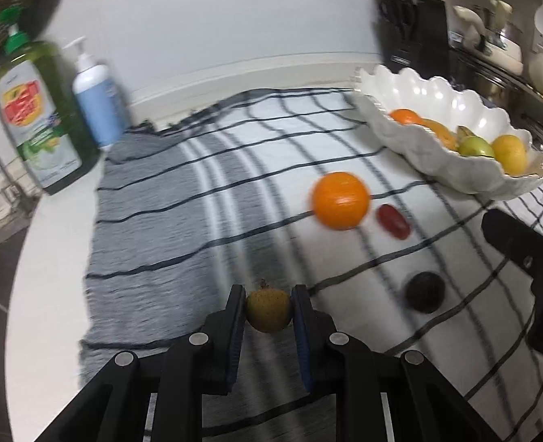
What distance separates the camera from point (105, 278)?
165 mm

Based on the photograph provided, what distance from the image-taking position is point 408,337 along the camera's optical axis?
13.0 centimetres

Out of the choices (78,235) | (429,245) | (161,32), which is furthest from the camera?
(161,32)

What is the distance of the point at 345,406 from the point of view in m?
0.05

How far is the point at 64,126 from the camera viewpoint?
0.22 meters

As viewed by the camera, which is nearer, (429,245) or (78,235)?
(429,245)

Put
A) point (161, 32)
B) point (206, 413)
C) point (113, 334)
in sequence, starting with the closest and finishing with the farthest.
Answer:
point (206, 413) < point (113, 334) < point (161, 32)

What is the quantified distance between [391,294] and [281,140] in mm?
207

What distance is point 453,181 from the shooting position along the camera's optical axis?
0.19m

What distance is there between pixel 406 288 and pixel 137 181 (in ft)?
0.90

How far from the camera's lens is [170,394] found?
0.05m

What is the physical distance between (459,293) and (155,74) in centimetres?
47.5

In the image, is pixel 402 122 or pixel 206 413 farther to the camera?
pixel 402 122

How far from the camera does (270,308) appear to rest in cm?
10.6

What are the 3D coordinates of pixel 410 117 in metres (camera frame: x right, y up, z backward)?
(0.146, 0.109, -0.217)

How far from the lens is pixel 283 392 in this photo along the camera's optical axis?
116 millimetres

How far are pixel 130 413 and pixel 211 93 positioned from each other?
0.43m

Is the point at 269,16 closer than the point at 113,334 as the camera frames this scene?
No

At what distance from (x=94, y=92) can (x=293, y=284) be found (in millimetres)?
340

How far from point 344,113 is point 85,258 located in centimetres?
37.2

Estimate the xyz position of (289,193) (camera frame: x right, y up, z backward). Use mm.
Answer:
(16, 24, -221)

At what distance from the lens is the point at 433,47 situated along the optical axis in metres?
0.32

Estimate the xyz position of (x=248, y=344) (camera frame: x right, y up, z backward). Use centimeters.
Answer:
(-1.3, -7.4, -13.7)
